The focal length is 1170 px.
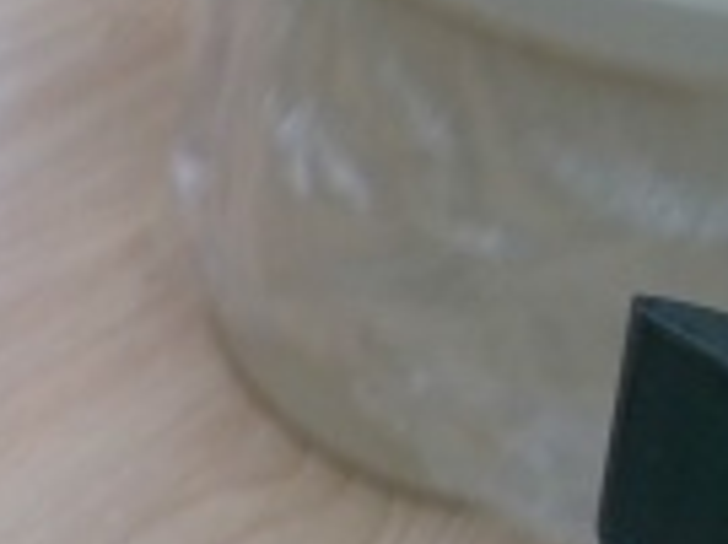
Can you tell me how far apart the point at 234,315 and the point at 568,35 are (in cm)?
11.4

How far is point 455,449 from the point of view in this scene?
258 mm

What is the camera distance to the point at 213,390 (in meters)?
0.295

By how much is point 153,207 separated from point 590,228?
0.161 meters

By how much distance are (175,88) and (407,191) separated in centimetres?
18.5

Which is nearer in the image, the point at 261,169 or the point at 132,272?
the point at 261,169

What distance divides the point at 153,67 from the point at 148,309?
4.65 inches

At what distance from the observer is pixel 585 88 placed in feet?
0.672

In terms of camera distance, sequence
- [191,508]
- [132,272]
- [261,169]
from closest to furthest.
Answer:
[261,169] < [191,508] < [132,272]

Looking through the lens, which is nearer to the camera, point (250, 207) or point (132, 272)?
point (250, 207)

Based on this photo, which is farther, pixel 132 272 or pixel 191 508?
pixel 132 272

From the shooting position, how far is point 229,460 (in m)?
0.280

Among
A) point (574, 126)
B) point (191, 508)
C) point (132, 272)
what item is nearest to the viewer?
point (574, 126)

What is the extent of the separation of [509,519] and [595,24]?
5.25 inches

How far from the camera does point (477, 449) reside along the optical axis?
256mm

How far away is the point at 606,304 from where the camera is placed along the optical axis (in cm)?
22.5

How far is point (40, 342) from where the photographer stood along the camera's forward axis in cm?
29.2

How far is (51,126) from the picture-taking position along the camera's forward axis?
359mm

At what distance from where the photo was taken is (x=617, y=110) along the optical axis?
206mm

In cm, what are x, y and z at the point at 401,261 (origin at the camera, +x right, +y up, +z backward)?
(0.6, 0.2, -23.3)

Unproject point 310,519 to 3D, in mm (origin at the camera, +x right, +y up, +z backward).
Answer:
(-13, -57, -274)

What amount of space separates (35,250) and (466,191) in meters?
0.144

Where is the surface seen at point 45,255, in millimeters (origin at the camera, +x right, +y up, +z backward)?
(-88, 5, -316)
